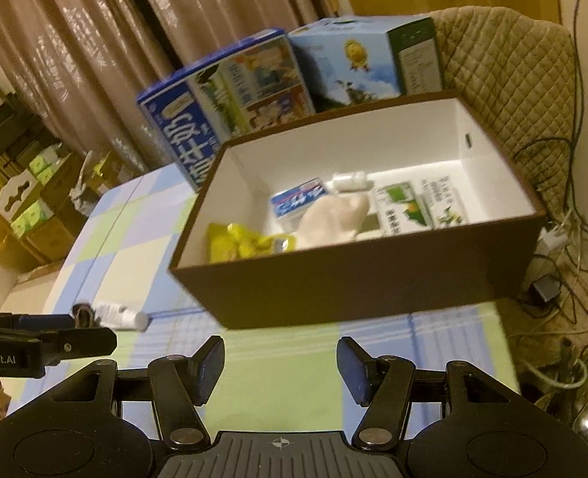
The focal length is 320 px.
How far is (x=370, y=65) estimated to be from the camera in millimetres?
430

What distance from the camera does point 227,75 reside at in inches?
19.20

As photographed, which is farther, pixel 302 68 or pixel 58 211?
pixel 58 211

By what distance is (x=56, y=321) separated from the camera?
0.218m

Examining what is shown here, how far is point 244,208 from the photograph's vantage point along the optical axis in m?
0.489

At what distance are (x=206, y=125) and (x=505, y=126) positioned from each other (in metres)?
0.620

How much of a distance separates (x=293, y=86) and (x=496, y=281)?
1.493 feet

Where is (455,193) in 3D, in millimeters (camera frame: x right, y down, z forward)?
(199, -59, 363)

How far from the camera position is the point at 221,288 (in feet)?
0.992

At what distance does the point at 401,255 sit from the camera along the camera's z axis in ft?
0.806

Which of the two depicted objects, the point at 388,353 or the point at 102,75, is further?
the point at 102,75

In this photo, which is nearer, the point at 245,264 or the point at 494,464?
the point at 494,464

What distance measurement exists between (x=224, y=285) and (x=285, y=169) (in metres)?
0.244

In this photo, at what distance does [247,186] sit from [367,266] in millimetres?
304

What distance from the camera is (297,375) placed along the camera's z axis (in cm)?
30.3

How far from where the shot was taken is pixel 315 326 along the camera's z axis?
1.111ft

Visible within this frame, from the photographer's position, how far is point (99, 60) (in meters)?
1.245

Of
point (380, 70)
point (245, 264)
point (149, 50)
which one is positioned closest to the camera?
point (245, 264)

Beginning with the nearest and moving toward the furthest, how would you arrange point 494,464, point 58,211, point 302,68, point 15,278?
point 494,464, point 302,68, point 58,211, point 15,278

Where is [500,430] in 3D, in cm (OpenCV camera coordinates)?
(4.5, 3.9, 4.9)

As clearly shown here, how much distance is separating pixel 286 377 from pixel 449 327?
172 millimetres

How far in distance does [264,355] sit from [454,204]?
0.924ft

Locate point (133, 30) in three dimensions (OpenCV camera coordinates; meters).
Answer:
(-0.714, -0.982, 1.124)
